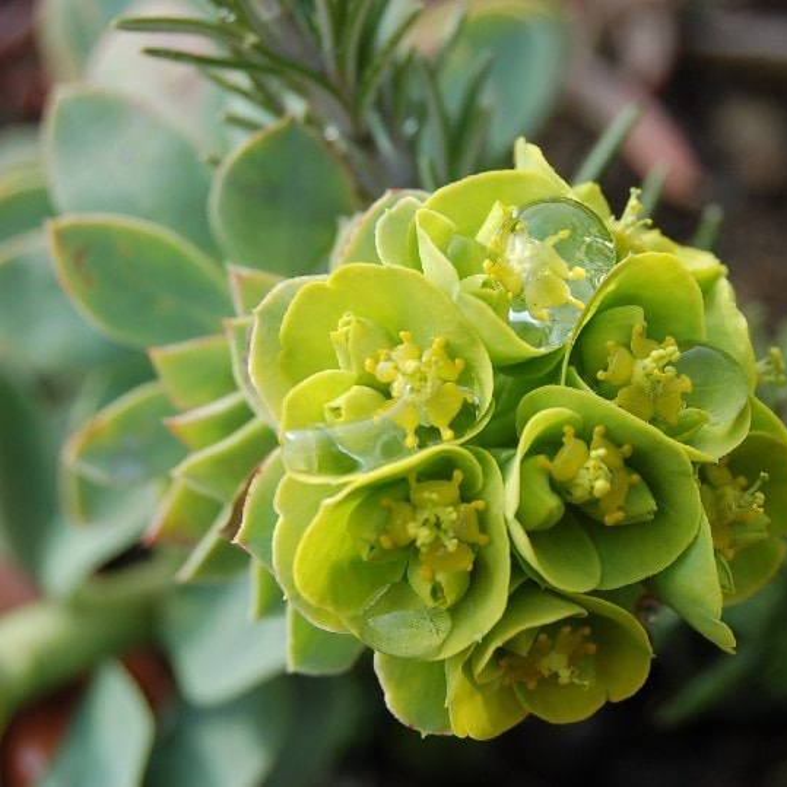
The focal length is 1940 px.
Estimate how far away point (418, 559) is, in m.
0.11
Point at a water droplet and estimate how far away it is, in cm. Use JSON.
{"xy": [554, 266], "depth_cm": 10.7}
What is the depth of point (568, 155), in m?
0.24
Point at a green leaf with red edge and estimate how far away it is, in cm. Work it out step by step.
Pixel: (137, 279)
Opposite edges: (50, 238), (221, 317)
Size in pixels = √((221 − 50)² + (317 − 238)²) = 188 px
Physical size ≈ 1.4 cm
Depth = focal length × physical size / size in pixels = 1940 × 1.4 / 188 = 14.4 cm
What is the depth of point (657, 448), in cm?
10.6
